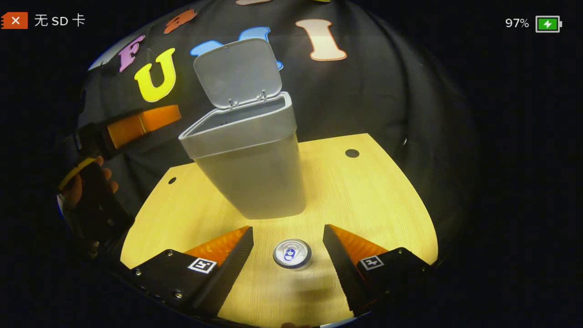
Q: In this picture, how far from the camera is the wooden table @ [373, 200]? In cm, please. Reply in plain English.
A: Seen from the camera, the wooden table @ [373, 200] lies at a depth of 33.0 cm.
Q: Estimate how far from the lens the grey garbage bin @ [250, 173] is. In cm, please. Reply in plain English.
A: The camera is separated from the grey garbage bin @ [250, 173] by 23.4 cm.
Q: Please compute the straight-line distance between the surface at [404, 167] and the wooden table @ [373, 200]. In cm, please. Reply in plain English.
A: The actual distance between the surface at [404, 167] and the wooden table @ [373, 200] is close to 51.8 cm.
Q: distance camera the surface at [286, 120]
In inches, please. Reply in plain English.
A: From where the picture was taken, the surface at [286, 120] is about 7.4 in away.
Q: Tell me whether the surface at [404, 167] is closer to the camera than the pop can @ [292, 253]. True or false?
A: false
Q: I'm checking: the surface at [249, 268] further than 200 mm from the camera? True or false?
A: true
